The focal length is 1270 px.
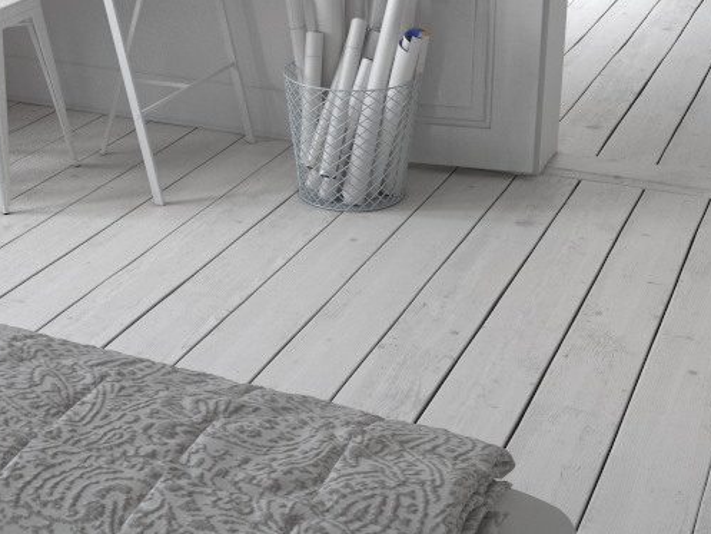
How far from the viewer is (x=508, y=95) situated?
11.6ft

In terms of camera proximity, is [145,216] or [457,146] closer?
[145,216]

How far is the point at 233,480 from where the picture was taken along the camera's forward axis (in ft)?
3.97

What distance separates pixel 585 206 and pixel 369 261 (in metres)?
0.69

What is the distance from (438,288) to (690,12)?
304 cm

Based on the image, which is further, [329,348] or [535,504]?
[329,348]

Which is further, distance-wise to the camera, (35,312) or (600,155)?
(600,155)

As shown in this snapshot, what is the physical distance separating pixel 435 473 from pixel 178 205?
7.49 feet

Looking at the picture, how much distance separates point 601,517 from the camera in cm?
219

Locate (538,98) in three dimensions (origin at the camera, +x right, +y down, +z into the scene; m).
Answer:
(0.51, -0.47, 3.57)

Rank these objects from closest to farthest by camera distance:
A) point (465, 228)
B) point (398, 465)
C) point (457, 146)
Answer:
point (398, 465) < point (465, 228) < point (457, 146)

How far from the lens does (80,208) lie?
11.1 ft

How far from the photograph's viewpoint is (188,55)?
3.94 metres

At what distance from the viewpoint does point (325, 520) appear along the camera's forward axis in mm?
1160

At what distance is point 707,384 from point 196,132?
194cm

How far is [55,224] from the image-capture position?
328 cm

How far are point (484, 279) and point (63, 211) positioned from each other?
3.77ft

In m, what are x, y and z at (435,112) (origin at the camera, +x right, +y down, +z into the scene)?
(0.23, -0.44, 3.61)

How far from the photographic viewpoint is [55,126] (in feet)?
13.2

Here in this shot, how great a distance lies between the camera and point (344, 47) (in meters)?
3.42

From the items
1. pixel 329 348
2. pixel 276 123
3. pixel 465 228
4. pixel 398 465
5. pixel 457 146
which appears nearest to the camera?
pixel 398 465

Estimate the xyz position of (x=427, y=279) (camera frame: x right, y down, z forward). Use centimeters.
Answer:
(17, 3, 302)

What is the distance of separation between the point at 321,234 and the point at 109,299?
24.4 inches
